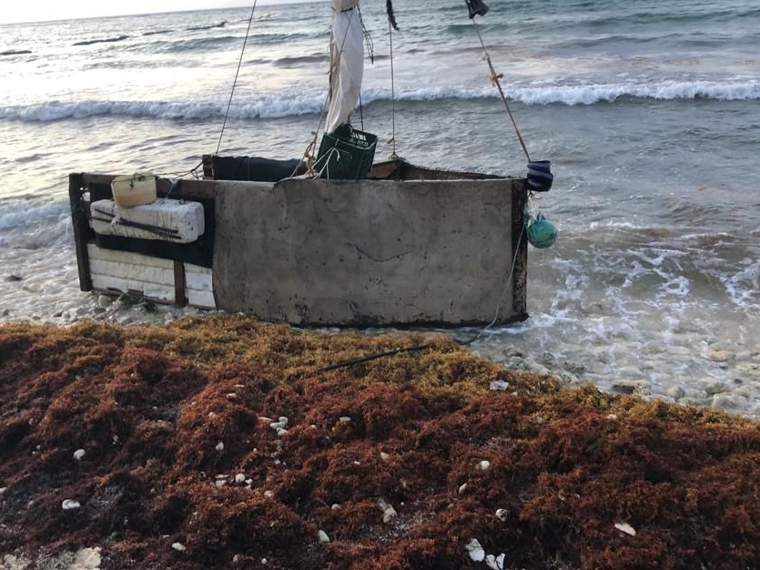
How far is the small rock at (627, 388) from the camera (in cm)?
537.5
